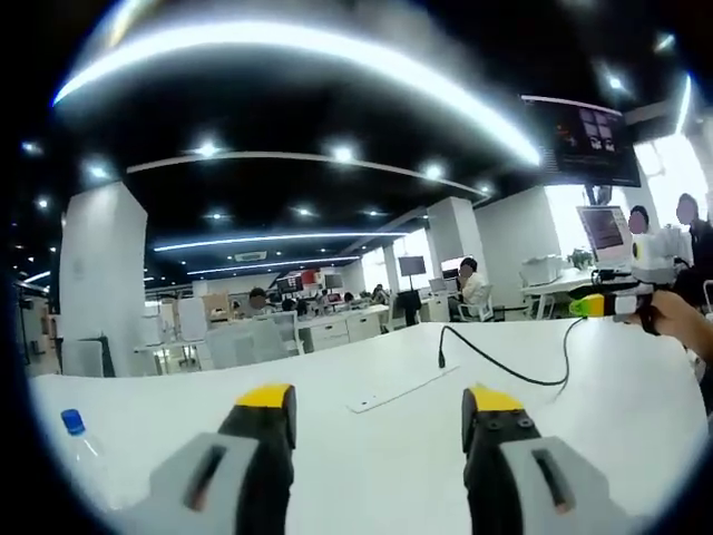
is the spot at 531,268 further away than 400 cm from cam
no

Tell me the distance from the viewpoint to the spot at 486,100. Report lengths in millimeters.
roughly 1826 mm

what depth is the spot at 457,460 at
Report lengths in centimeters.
roughly 20.3 cm

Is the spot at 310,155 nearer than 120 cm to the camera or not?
no

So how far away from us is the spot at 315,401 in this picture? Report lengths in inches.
roughly 17.6 in

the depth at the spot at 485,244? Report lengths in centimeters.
roughly 527.2 cm

